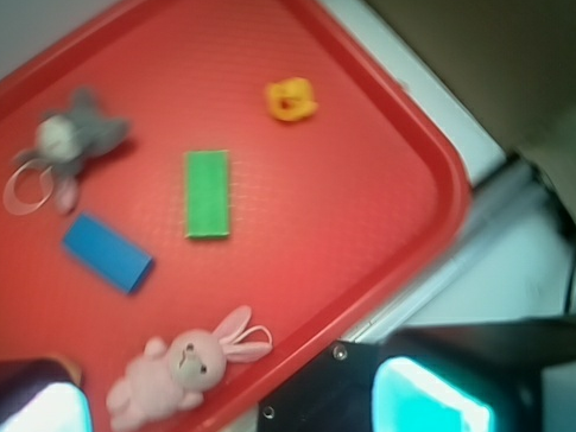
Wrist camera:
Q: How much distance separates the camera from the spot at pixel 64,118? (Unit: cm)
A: 25.4 centimeters, roughly.
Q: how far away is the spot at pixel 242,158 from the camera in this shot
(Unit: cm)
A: 28.6 centimeters.
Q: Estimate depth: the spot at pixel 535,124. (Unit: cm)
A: The camera is 28.3 centimeters from the spot at pixel 535,124.
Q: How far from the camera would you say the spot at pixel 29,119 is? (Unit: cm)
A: The depth is 27.1 centimeters.
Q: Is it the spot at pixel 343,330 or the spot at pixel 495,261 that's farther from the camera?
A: The spot at pixel 495,261 is the more distant one.
